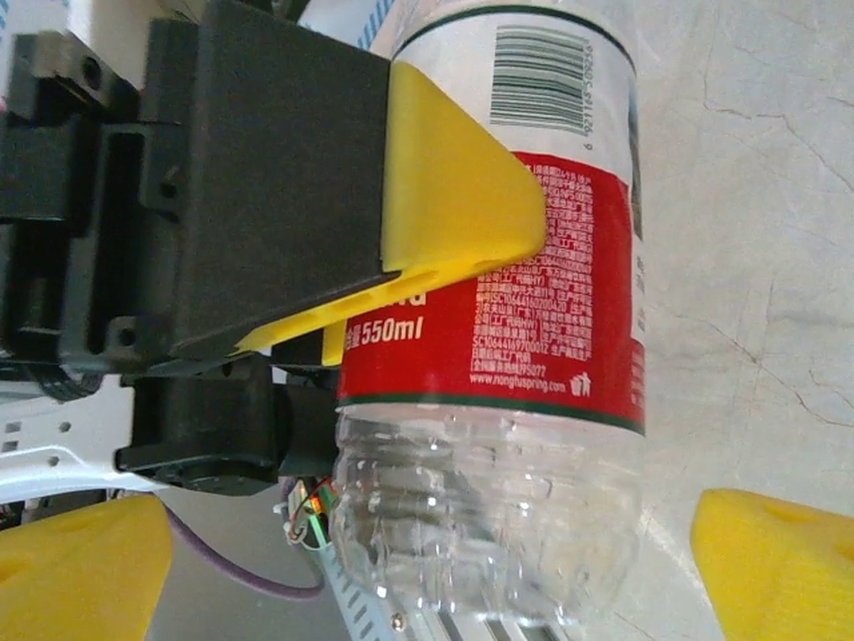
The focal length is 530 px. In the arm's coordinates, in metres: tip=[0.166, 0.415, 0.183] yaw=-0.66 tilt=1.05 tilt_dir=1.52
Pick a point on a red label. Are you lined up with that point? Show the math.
Red label: at (529, 337)
Spot straight below the gripper: (458, 519)
Offset right in the picture: about 0.017 m
Offset up in the picture: about 0.032 m
Picture right, in the arm's axes = (cos(yaw), sin(yaw)) = (cos(-0.66), sin(-0.66)) = (0.790, -0.613)
Picture up, in the arm's axes = (-sin(yaw), cos(yaw)) = (0.613, 0.790)
Move = offset right * picture right + offset up * picture up = 0.017 * (0.790, -0.613) + 0.032 * (0.613, 0.790) = (0.033, 0.015) m
Goal = tip + move = (0.166, 0.415) + (0.033, 0.015) = (0.199, 0.430) m
Length of the move = sqrt(0.033^2 + 0.015^2) = 0.036 m
Lined up (within 0.02 m)? 0.036 >= 0.02, so no
